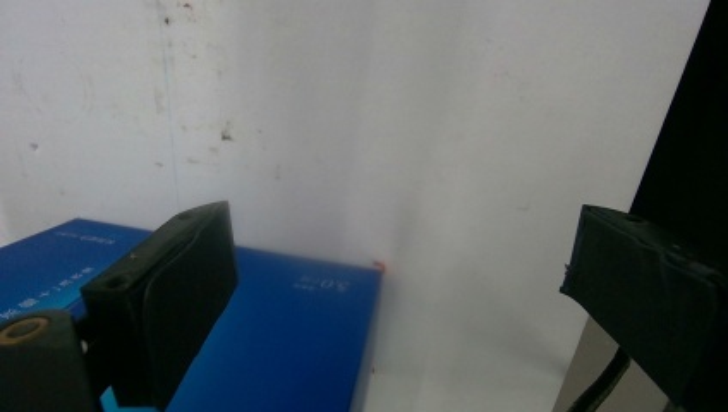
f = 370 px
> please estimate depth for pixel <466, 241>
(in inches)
10 inches
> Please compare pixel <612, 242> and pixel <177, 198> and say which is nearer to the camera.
pixel <612, 242>
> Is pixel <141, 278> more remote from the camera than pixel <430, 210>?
no
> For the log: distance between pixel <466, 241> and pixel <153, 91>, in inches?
9 inches
